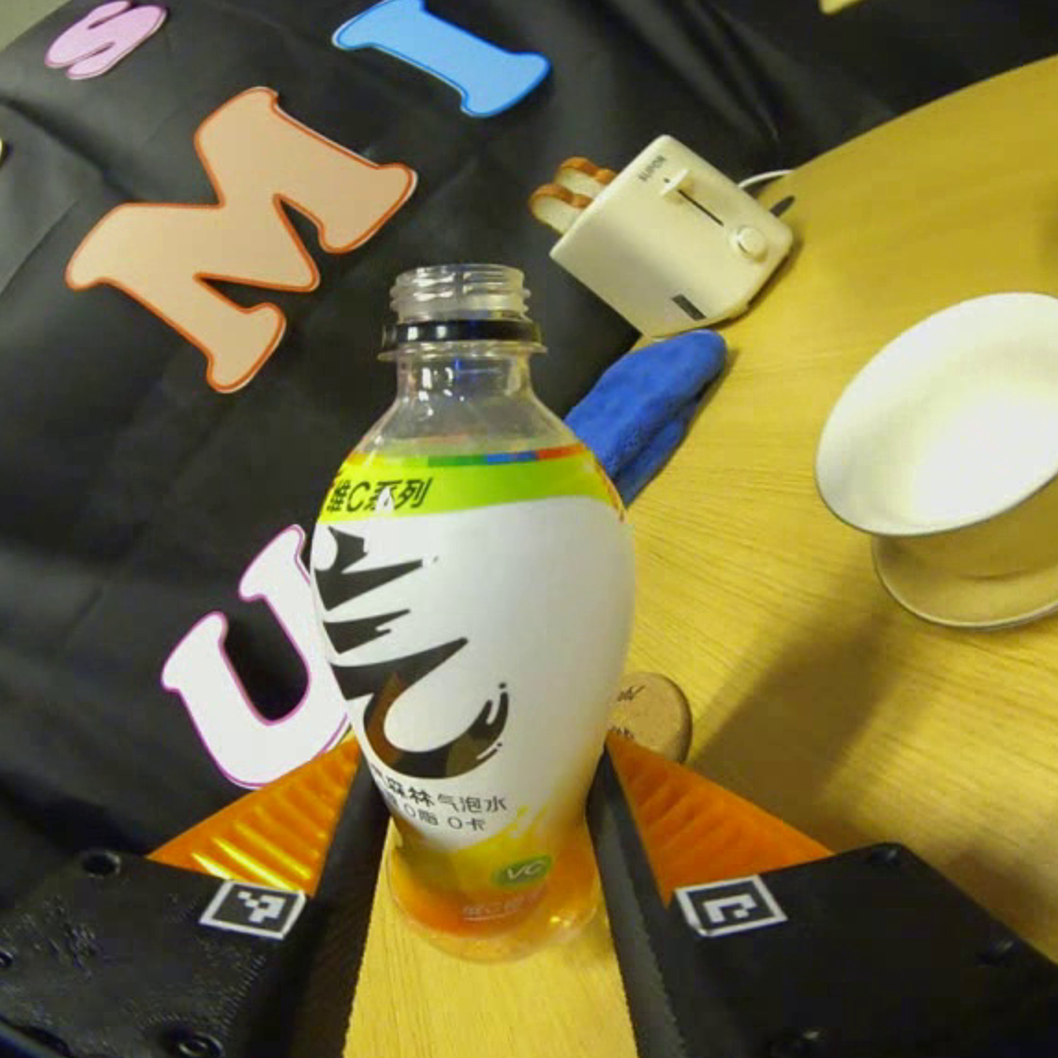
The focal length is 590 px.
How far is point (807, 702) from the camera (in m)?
0.14
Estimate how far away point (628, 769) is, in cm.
11.2
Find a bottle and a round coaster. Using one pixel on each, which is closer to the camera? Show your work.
Bottle: at (475, 547), depth ≈ 8.4 cm
Round coaster: at (663, 717), depth ≈ 17.9 cm
Comparison: 8.4 < 17.9
Closer to the camera: bottle
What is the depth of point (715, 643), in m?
0.20
